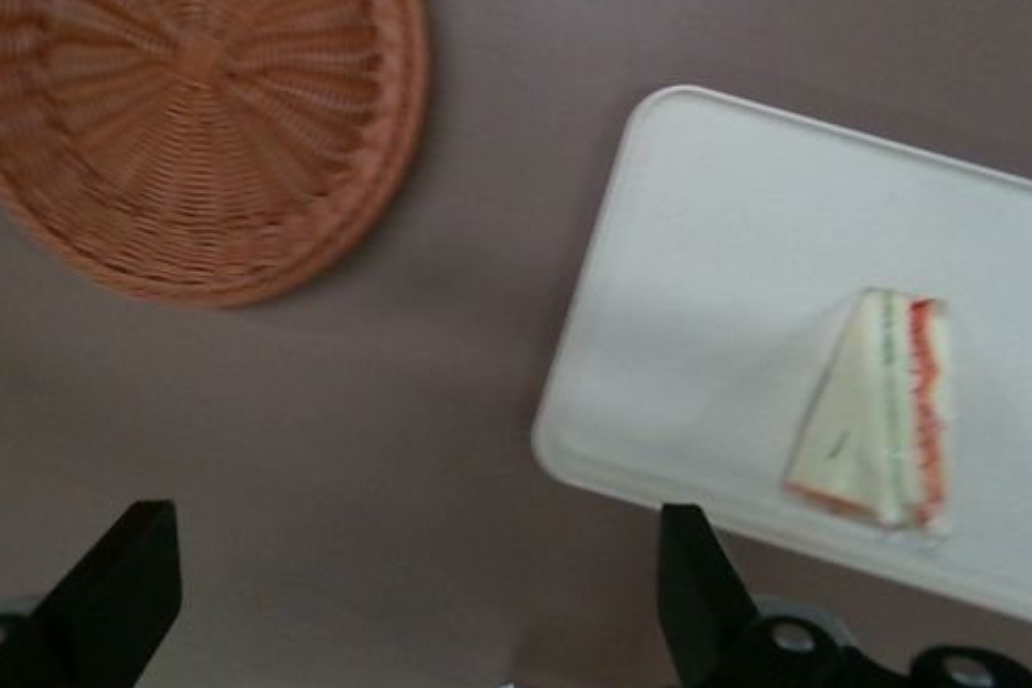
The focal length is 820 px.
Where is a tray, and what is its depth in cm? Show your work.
Location: (731, 266)
Opposite edges: (815, 556), (935, 154)
Size in pixels = √((935 − 815)² + (556 − 154)²) = 420 px
Actual size ≈ 26.7 cm
Distance = focal length × actual size / size in pixels = 820 × 26.7 / 420 = 52.1 cm
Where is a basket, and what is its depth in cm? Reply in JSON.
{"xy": [186, 45], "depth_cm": 51.3}
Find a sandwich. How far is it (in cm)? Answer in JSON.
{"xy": [881, 411], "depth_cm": 51.3}
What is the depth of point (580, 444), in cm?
53.7
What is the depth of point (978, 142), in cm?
48.2
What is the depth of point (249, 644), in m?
0.589
